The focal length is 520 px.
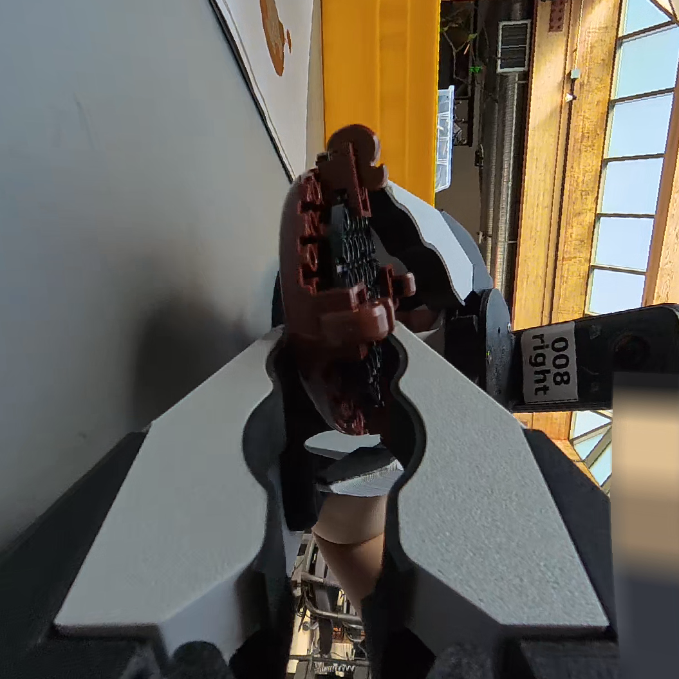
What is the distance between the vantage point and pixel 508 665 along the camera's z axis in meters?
0.06

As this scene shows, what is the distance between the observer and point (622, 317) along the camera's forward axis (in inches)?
9.34

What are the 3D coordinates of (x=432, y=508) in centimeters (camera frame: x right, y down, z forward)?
(1.4, 2.6, 7.7)

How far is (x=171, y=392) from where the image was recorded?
0.17 m

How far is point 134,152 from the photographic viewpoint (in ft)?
0.47

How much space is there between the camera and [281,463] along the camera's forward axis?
0.31 meters

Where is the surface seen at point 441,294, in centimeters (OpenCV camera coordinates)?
(4.3, -1.7, 21.8)

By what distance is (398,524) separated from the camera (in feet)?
0.24

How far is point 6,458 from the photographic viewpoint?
0.10 m

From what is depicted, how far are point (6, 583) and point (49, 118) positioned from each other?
9.0 centimetres

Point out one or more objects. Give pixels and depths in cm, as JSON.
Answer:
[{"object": "assembly", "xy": [346, 291], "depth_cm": 11.6}]

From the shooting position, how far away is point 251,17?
0.25m
